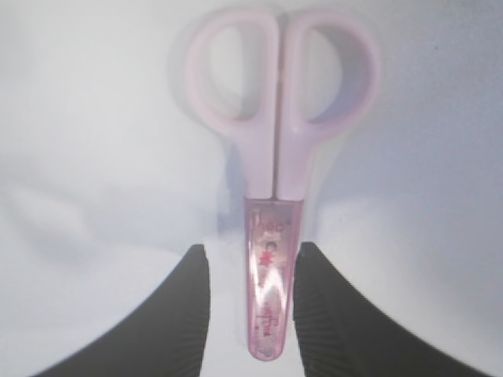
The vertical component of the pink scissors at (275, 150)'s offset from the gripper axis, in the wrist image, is 3.2 centimeters up.
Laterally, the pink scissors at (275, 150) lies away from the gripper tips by 0.8 centimeters to the right.
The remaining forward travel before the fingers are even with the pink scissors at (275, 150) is 0.8 centimeters.
